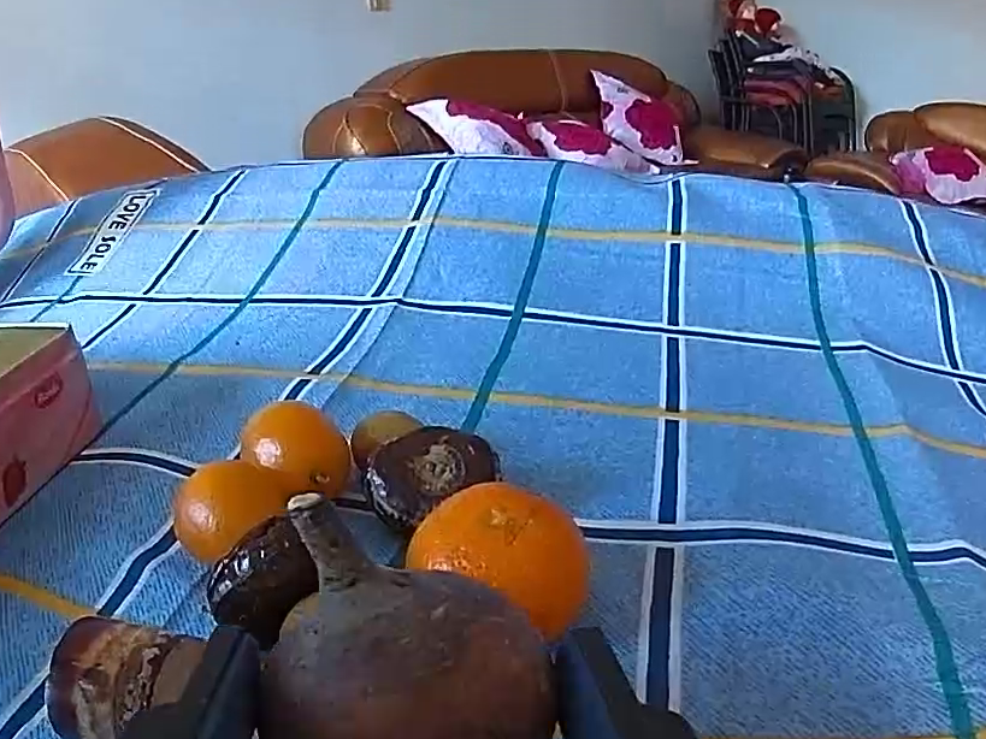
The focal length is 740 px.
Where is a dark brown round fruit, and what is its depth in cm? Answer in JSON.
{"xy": [424, 467], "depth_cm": 22.3}
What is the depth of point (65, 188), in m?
1.15
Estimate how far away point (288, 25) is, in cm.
233.3
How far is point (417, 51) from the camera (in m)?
2.66
